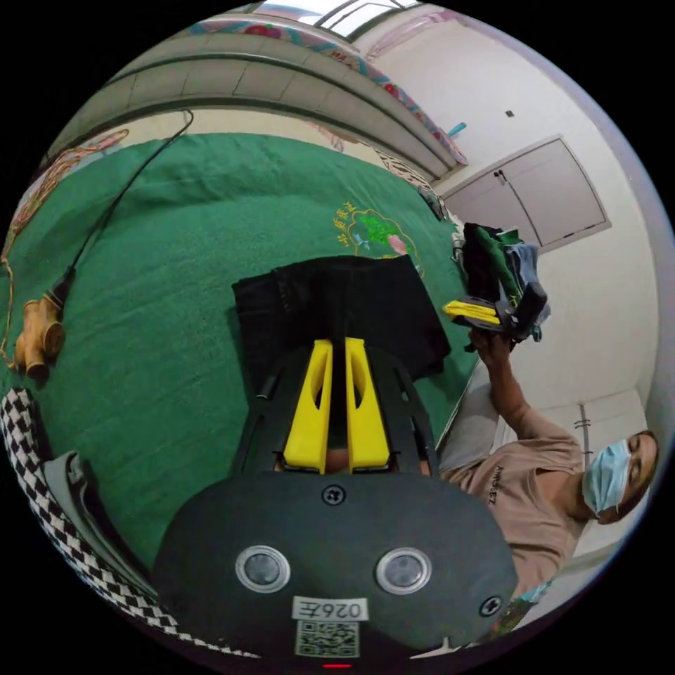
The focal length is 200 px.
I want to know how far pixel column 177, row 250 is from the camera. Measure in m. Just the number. 0.160
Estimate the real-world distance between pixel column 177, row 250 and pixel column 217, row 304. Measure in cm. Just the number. 8.6
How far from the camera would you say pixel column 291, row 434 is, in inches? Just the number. 2.7
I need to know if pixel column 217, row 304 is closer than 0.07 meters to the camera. no
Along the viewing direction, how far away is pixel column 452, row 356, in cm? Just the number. 44.7
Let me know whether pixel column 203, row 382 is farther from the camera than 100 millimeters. yes
